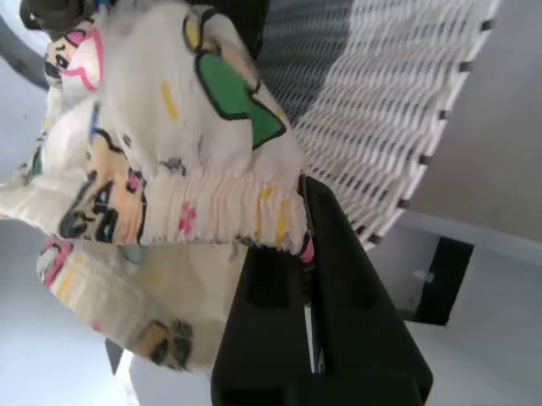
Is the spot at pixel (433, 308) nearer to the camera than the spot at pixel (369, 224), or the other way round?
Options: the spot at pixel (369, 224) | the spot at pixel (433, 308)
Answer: the spot at pixel (369, 224)
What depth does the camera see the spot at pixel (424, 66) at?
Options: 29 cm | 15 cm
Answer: 29 cm
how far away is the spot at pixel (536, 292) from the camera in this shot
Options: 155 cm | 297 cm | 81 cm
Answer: 81 cm
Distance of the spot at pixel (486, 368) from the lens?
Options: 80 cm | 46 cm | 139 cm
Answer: 80 cm
